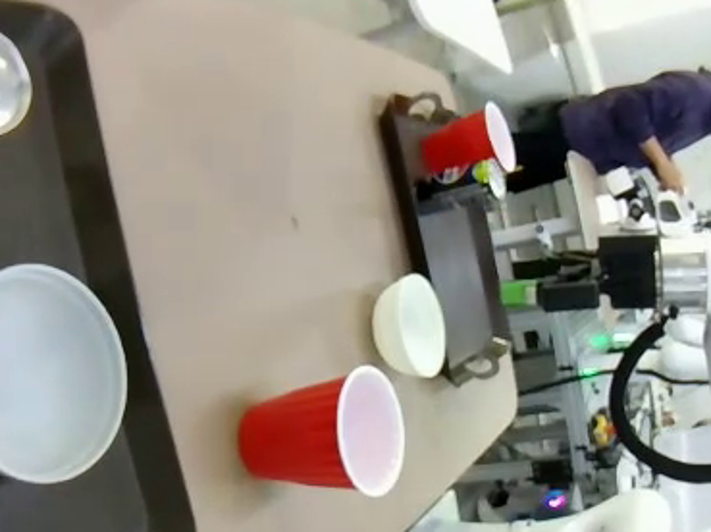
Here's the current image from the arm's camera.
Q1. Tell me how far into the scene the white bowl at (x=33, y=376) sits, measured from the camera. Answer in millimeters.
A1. 370 mm

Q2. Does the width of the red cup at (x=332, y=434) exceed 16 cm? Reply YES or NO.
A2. NO

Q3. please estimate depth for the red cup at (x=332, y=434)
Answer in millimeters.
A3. 488 mm

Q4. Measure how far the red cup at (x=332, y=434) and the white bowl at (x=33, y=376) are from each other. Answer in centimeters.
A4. 21 cm

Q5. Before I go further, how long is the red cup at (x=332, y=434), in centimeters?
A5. 13 cm

